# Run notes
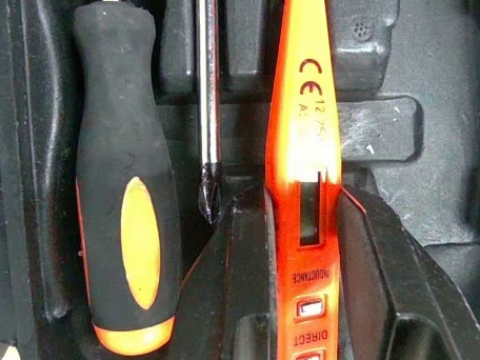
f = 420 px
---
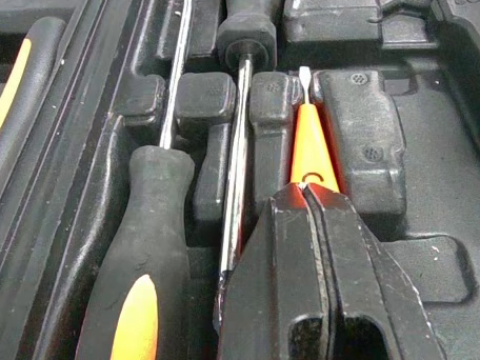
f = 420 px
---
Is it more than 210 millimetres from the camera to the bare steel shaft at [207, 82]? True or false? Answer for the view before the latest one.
false
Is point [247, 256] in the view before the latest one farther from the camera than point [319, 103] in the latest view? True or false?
false
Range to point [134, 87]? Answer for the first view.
about 95 millimetres
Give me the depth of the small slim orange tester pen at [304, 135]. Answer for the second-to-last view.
about 91 millimetres
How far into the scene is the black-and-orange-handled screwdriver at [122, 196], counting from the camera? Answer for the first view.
about 94 millimetres
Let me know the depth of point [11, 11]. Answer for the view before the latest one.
about 89 millimetres
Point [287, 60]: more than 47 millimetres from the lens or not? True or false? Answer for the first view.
true
